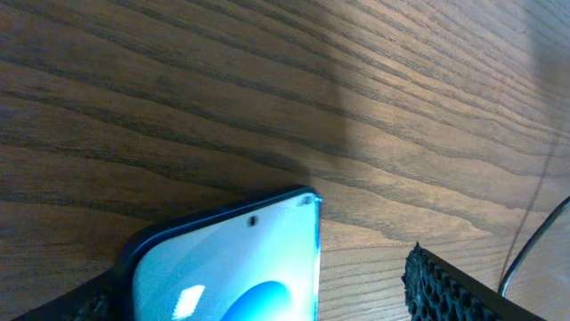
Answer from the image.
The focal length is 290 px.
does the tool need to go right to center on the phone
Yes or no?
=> No
